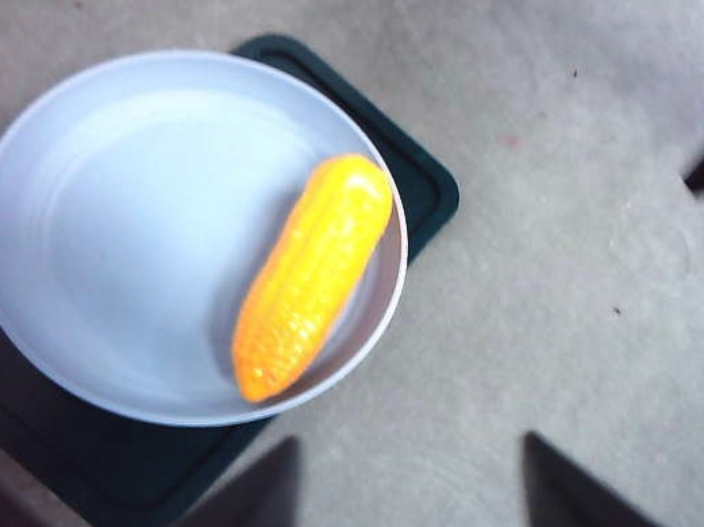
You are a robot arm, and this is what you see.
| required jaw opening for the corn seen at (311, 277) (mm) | 44 |
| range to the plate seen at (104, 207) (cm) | 31.7 |
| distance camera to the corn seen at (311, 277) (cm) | 29.0 |
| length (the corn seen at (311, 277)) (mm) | 132 |
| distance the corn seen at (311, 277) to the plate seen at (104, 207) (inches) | 4.7 |
